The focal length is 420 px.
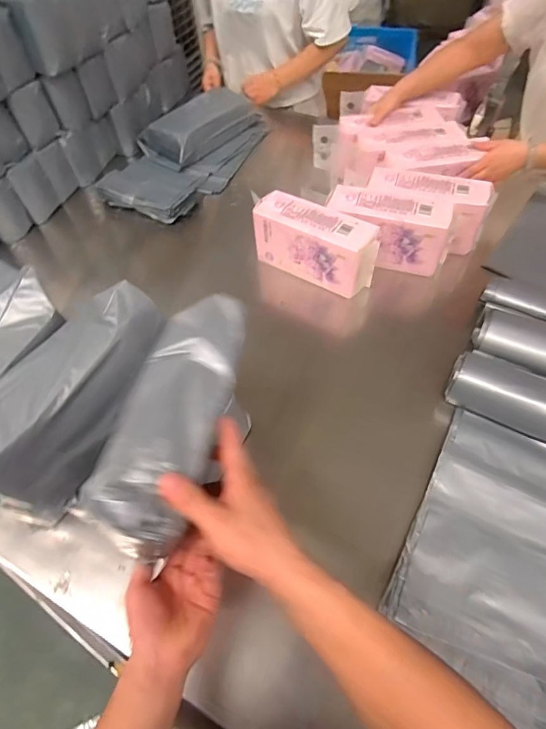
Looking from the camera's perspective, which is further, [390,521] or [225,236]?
[225,236]

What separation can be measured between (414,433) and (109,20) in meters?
1.25

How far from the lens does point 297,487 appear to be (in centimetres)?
78.9

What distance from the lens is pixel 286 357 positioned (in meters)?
0.80

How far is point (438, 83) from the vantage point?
1085mm

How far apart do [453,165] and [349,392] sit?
589mm

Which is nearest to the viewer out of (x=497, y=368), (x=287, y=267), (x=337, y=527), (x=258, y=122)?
(x=497, y=368)

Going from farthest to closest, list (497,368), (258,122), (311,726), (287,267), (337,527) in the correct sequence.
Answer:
1. (258,122)
2. (287,267)
3. (337,527)
4. (497,368)
5. (311,726)

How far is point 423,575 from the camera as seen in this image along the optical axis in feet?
1.89

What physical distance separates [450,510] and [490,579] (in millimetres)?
98

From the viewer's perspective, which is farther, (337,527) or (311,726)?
(337,527)

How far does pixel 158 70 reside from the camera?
134.5cm

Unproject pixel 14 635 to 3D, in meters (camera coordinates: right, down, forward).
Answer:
(-0.797, 0.837, 1.284)

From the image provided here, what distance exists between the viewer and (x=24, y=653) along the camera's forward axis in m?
1.26

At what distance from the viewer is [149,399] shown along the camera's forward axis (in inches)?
16.45

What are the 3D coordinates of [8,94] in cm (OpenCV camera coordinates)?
(-59.4, -60.6, 93.4)

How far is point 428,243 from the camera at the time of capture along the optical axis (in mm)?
855

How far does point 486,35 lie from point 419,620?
1317 millimetres

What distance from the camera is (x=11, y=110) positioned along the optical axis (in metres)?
0.95

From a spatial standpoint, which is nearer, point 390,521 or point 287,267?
point 390,521

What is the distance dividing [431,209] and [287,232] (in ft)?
0.95

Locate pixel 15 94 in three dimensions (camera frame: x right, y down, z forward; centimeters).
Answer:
(-58.5, -61.3, 94.5)

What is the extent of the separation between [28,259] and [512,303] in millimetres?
1131
